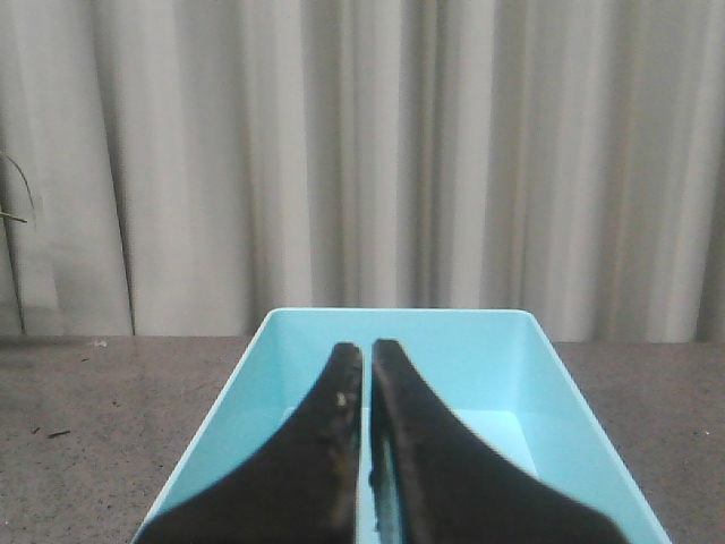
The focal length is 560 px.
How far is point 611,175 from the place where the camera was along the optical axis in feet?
2.186

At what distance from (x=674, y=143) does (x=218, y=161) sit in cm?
53.6

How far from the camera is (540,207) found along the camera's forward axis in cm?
69.1

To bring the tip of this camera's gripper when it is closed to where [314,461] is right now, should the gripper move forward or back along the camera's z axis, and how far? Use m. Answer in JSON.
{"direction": "back", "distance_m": 0.048}

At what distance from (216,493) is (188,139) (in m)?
0.644

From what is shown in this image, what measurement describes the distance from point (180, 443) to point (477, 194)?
1.366ft

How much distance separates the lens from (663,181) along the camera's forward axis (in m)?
0.669

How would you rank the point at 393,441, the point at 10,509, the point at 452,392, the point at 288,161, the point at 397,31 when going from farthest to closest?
1. the point at 288,161
2. the point at 397,31
3. the point at 452,392
4. the point at 10,509
5. the point at 393,441

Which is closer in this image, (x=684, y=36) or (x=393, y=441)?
(x=393, y=441)

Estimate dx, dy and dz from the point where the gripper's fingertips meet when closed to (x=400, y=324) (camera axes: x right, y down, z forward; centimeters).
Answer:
(3.5, 3.7, 40.5)

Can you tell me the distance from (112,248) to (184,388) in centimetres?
22.0

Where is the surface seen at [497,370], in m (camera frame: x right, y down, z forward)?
(0.127, 0.113, 0.526)

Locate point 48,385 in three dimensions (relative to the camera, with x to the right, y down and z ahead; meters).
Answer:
(-0.345, 0.149, 0.618)

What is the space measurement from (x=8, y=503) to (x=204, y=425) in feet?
0.727

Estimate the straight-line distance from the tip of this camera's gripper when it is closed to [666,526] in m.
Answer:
0.393

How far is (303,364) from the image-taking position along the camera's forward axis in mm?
537

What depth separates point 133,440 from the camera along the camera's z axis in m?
0.518

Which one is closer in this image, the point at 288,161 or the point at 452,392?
the point at 452,392

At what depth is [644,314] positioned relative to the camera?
715 millimetres

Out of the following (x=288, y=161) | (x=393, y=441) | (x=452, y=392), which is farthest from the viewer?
(x=288, y=161)

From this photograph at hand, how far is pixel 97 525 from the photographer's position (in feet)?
1.366

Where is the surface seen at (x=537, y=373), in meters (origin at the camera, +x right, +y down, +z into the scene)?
(0.144, 0.102, 0.463)

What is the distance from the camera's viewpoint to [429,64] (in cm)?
65.2

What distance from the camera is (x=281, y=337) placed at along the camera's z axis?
0.531 m

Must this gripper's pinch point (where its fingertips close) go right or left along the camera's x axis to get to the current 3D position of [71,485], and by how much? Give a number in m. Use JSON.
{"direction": "left", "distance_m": 0.237}

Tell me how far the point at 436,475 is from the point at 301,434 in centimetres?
2.0

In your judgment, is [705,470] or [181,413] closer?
[705,470]
